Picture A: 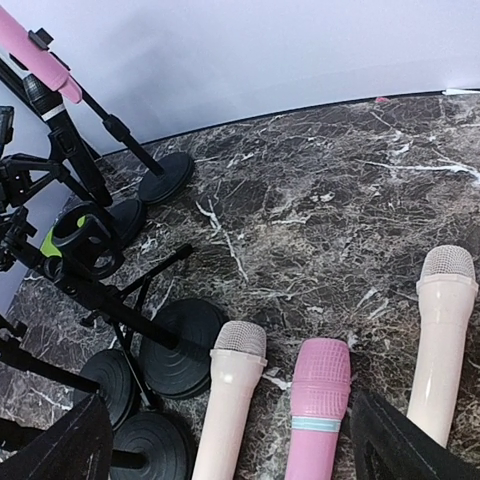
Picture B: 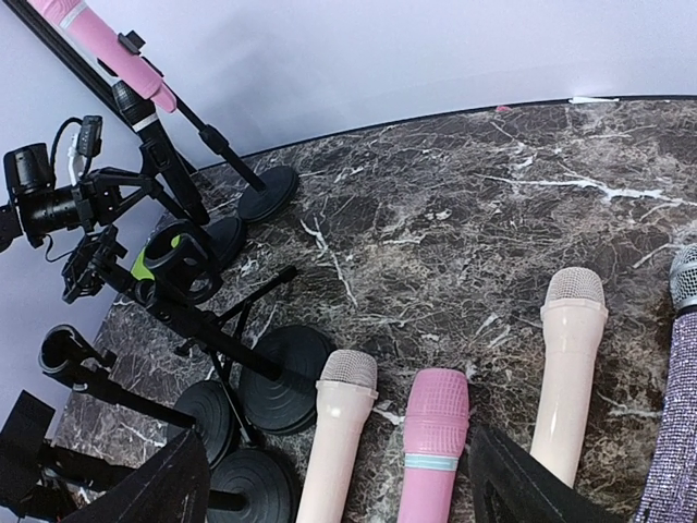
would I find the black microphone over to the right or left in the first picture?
Left.
